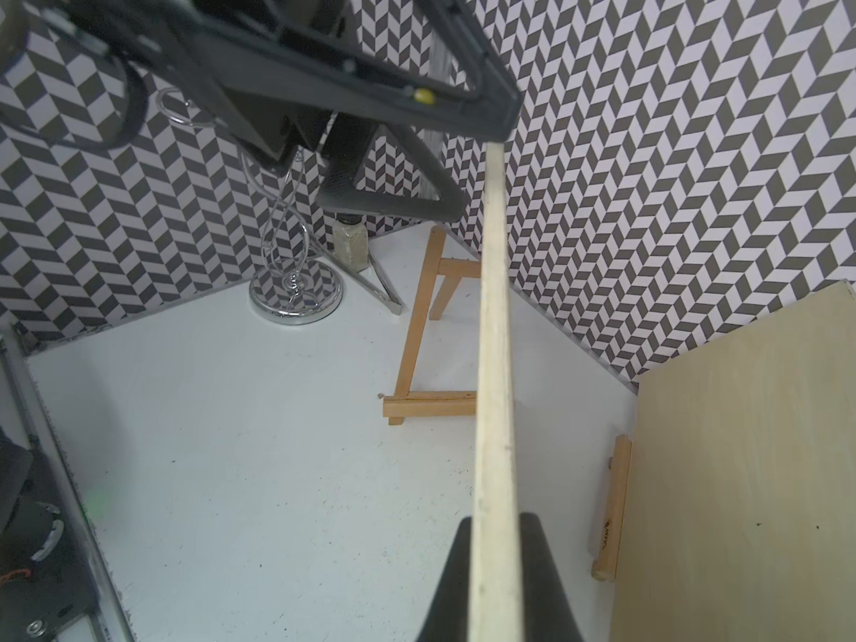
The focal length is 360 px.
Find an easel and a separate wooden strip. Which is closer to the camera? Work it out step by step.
Easel: pixel (409, 402), depth ≈ 52.6 cm
Separate wooden strip: pixel (605, 565), depth ≈ 43.4 cm
Compare the depths: 43.4 < 52.6
Closer: separate wooden strip
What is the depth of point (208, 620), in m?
0.366
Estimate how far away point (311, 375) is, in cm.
57.3
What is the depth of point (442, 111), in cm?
12.0
